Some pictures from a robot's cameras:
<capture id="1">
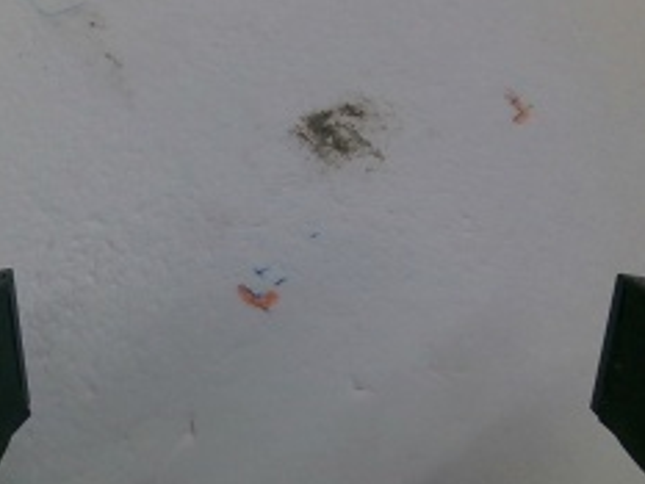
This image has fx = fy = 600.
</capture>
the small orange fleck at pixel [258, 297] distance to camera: 13.1 cm
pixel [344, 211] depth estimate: 14.8 cm
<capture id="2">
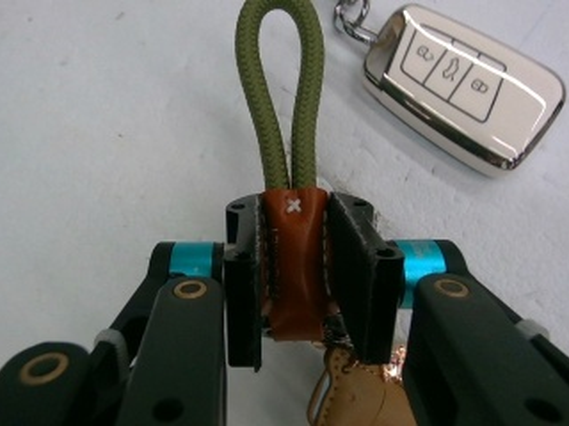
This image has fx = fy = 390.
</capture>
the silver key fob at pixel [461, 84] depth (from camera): 13.8 cm
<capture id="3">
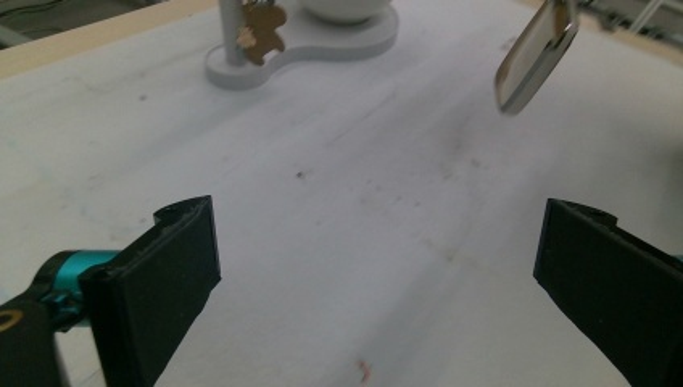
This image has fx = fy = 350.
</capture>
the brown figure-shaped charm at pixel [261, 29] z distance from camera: 28.5 cm
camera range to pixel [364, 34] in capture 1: 18.4 cm
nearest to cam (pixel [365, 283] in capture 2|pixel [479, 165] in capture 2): pixel [365, 283] in capture 2
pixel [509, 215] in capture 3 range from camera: 26.1 cm
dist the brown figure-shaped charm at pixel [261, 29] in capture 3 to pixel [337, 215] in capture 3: 16.8 cm
